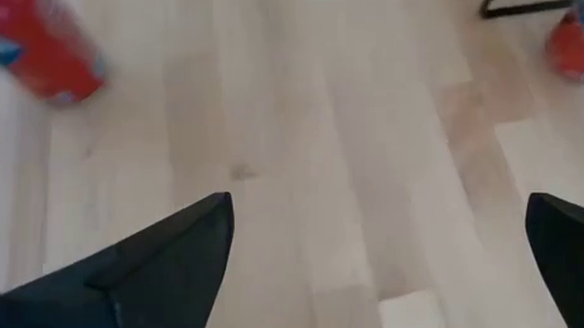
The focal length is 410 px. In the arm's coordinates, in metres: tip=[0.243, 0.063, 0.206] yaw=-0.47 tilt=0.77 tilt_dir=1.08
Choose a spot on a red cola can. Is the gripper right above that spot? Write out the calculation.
Red cola can: pixel (5, 10)
Where the gripper would land: (352, 288)
Offset right in the image ≈ -0.218 m
Offset up in the image ≈ 0.152 m
Image right, in the arm's axes = (cos(yaw), sin(yaw)) = (cos(-0.47), sin(-0.47)) = (0.892, -0.453)
Image up, in the arm's axes = (-sin(yaw), cos(yaw)) = (0.453, 0.892)
Move = offset right × image right + offset up × image up = -0.218 × (0.892, -0.453) + 0.152 × (0.453, 0.892) = (-0.126, 0.234) m
Goal = tip + move = (0.243, 0.063) + (-0.126, 0.234) = (0.117, 0.297) m
Length of the move = √((-0.126)² + 0.234²) = 0.266 m
Lined up (within 0.02 m)? 0.266 ≥ 0.02, so no
